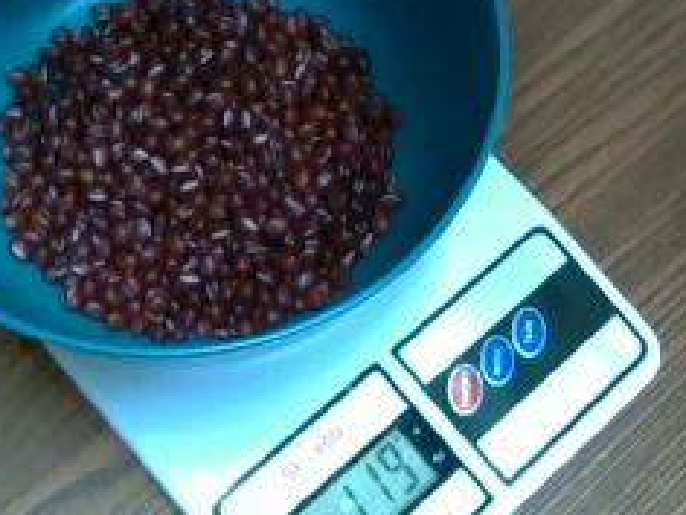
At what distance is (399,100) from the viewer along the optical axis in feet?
0.989

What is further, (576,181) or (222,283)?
(576,181)

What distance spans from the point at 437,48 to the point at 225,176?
2.85 inches

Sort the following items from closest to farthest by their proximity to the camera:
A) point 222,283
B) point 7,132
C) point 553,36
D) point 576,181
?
point 222,283 → point 7,132 → point 576,181 → point 553,36

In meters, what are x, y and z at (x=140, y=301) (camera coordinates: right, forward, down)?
(-0.057, 0.268, 0.013)

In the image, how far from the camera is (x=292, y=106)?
0.966ft

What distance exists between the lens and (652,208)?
343 millimetres

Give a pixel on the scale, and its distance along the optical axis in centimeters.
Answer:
(175, 400), 28.7 centimeters

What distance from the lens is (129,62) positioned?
11.61 inches

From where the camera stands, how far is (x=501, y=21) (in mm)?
248

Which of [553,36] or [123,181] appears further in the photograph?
[553,36]

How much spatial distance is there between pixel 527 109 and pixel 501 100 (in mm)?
119

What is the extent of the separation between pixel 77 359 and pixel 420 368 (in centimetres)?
10.7

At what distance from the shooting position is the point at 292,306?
26.9 centimetres

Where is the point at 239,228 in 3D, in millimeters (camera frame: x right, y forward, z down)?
(-30, 273, -8)

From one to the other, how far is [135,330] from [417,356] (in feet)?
0.286

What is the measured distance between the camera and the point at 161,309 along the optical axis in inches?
10.50

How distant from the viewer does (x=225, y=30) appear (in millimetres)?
304
